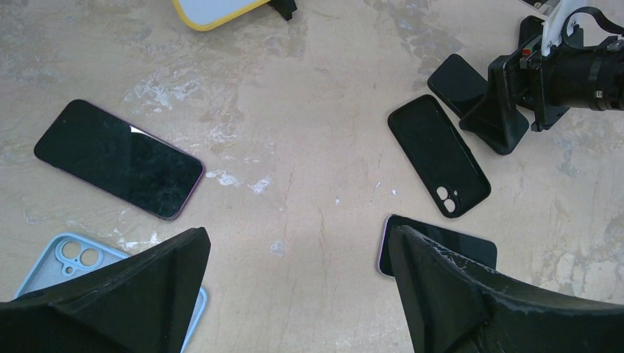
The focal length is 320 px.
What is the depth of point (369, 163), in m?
0.376
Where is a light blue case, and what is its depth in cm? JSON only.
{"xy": [67, 253], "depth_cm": 28.9}
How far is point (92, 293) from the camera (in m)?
0.075
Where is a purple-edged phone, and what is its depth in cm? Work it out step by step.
Pixel: (118, 158)
Edge pixels: (52, 124), (189, 196)
Size in the image = sqrt((189 - 52)**2 + (196 - 124)**2) = 155 px
Real size ~ 14.9 cm
Distance from the camera = focal length * real size / size in the image = 320 * 14.9 / 155 = 30.8 cm
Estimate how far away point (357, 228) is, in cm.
35.8
